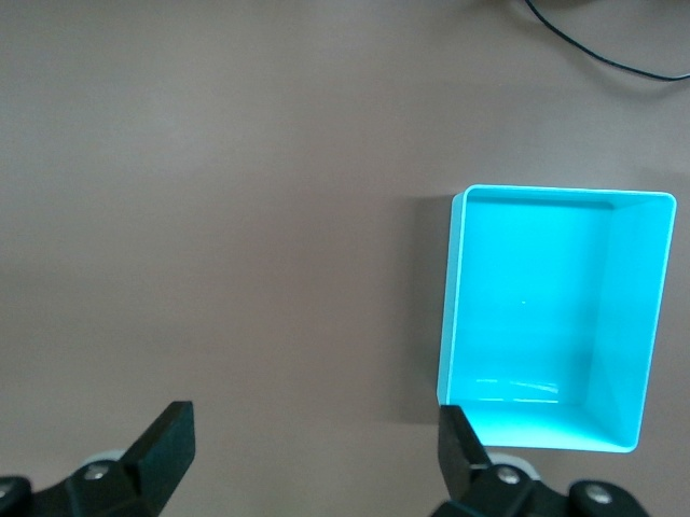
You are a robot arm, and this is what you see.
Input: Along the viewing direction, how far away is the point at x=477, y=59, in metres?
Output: 0.547 m
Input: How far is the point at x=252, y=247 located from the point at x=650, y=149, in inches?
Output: 22.1 in
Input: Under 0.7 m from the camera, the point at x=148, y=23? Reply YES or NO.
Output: YES
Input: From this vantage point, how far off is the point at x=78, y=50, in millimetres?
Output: 557 mm
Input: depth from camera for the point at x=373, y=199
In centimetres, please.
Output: 57.8 cm
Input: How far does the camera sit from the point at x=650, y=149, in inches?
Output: 22.0 in
